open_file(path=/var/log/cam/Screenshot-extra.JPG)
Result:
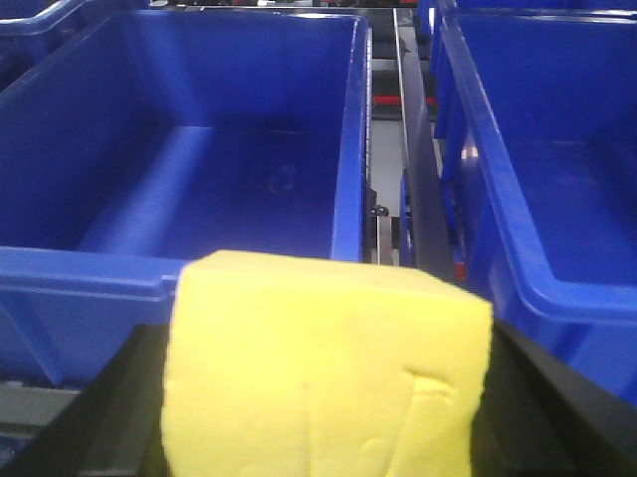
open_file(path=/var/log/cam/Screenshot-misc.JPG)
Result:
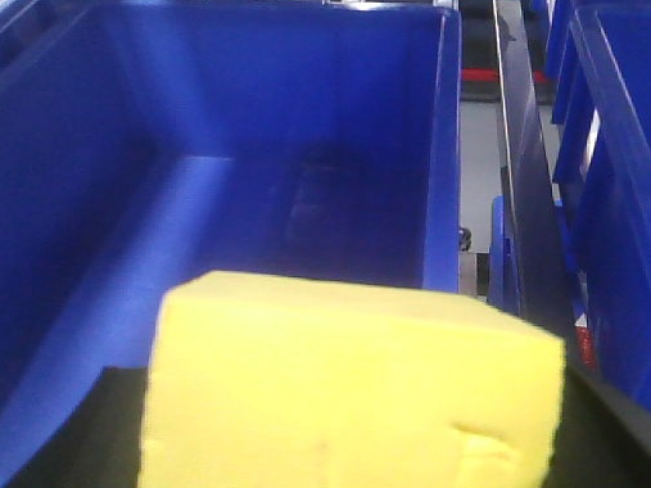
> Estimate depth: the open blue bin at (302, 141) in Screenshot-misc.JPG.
around 25.8 inches
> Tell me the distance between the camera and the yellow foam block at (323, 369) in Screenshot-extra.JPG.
around 3.1 inches
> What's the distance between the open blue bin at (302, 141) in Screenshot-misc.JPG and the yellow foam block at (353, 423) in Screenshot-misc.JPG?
around 23.4 inches
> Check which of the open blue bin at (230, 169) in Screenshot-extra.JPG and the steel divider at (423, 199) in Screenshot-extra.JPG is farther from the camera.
the open blue bin
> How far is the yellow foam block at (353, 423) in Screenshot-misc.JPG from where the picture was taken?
around 3.0 inches
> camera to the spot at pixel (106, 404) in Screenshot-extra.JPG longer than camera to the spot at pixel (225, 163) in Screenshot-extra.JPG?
no
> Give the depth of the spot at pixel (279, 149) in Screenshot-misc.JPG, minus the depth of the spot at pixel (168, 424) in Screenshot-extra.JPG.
23.1 inches
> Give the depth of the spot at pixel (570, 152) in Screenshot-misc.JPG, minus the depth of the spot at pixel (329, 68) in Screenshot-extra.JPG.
-4.5 inches
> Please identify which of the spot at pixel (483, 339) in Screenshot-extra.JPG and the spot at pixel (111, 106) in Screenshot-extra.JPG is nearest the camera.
the spot at pixel (483, 339) in Screenshot-extra.JPG
